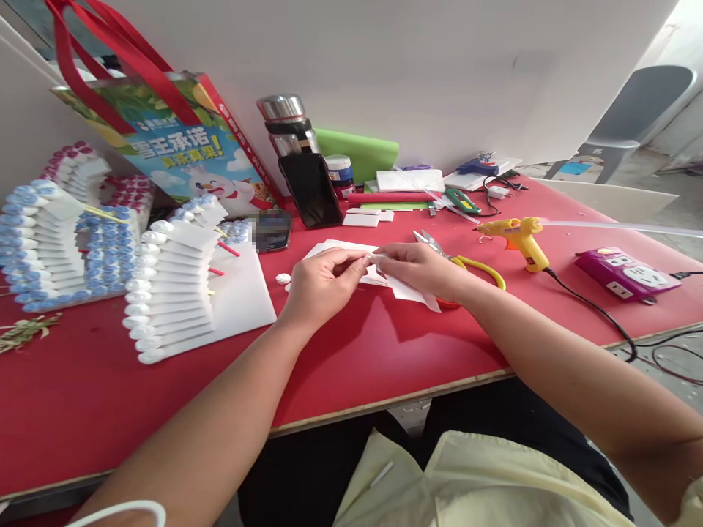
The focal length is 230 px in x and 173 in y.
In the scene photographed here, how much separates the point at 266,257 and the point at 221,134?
0.255 m

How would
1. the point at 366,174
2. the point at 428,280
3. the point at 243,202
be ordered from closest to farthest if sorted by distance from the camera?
the point at 428,280
the point at 243,202
the point at 366,174

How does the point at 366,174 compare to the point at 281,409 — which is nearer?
the point at 281,409

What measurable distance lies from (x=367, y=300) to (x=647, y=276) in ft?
1.206

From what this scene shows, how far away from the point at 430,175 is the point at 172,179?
19.87 inches

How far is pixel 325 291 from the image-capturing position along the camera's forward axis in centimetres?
23.0

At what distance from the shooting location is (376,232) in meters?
0.436

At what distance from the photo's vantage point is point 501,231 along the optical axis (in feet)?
1.041

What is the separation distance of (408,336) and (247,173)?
453mm

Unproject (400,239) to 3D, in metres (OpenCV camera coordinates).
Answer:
(0.090, -0.057, 0.402)

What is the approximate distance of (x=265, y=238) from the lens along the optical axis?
46.9 cm

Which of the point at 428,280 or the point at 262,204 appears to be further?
the point at 262,204

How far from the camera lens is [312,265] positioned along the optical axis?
234mm

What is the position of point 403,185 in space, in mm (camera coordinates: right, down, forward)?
(119, -235, 504)

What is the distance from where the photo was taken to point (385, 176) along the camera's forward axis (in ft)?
1.718

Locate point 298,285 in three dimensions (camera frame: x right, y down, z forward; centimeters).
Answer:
(-5.0, 2.9, 23.4)

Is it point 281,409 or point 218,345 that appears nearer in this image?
point 281,409

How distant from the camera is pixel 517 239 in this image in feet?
0.966

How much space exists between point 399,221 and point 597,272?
33.4 cm

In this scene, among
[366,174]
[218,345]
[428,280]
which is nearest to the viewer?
[428,280]

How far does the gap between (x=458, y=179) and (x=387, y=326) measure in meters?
0.493

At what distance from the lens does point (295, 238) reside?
0.463m

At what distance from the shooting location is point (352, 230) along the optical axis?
1.492 ft
